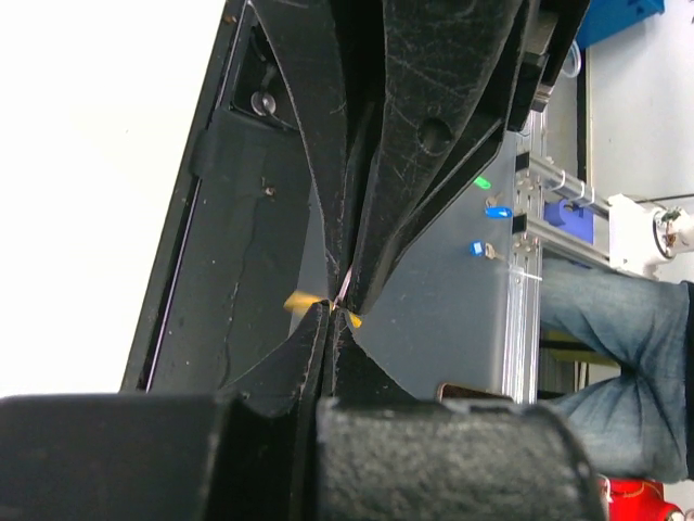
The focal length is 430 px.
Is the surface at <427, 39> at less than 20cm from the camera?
Yes

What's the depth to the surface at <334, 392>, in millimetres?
77mm

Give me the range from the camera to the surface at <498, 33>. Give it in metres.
0.070m

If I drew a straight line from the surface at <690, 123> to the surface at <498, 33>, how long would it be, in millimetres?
2452mm

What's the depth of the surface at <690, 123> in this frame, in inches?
74.5in

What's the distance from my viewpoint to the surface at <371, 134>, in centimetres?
11.3cm

